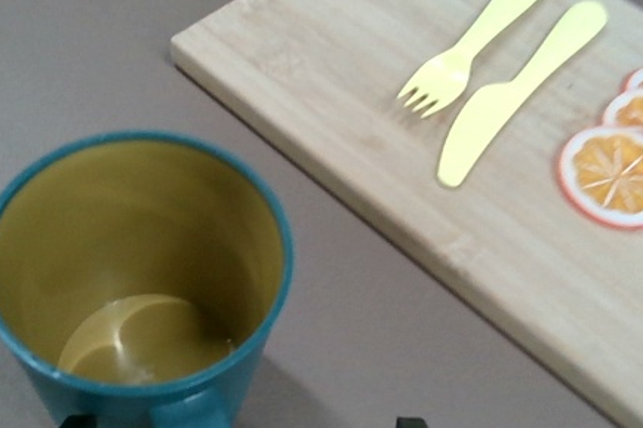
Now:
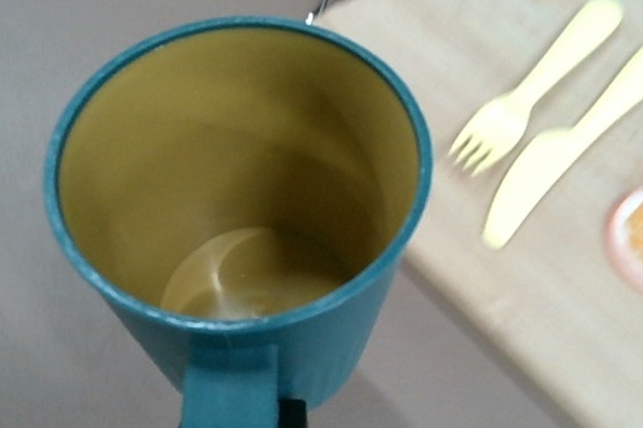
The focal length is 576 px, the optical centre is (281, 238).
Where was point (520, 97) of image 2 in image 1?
[460, 53]
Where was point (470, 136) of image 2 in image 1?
[415, 89]
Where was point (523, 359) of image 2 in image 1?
[488, 294]
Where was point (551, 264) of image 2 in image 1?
[506, 203]
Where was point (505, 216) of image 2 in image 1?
[457, 160]
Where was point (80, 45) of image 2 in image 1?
[12, 19]
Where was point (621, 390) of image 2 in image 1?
[586, 318]
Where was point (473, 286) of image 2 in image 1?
[431, 227]
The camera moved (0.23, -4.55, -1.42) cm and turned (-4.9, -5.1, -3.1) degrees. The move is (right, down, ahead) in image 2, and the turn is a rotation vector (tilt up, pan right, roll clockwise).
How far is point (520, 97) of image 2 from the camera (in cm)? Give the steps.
In image 1: (460, 53)
Lens distortion: small
Corrected for the turn = (460, 53) rotated by (4.9, 5.1, 3.1) degrees = (537, 2)
Disparity in y = 2 − 97 = -95 px
Pixels from centre = 2 − 238 = -236 px
Depth = (focal length × move down − pixels from centre × move ahead) / disparity = (576 × (-4.55) − (-236) × (-1.42)) / (-95) = (-2620.8 − 335.12) / (-95) = -2955.92 / (-95) = 31.1 cm
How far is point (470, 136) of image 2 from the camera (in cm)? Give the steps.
In image 1: (415, 89)
Lens distortion: small
Corrected for the turn = (415, 89) rotated by (4.9, 5.1, 3.1) degrees = (484, 40)
Disparity in y = 40 − 136 = -96 px
Pixels from centre = 40 − 238 = -198 px
Depth = (focal length × move down − pixels from centre × move ahead) / disparity = (576 × (-4.55) − (-198) × (-1.42)) / (-96) = (-2620.8 − 281.16) / (-96) = -2901.96 / (-96) = 30.2 cm
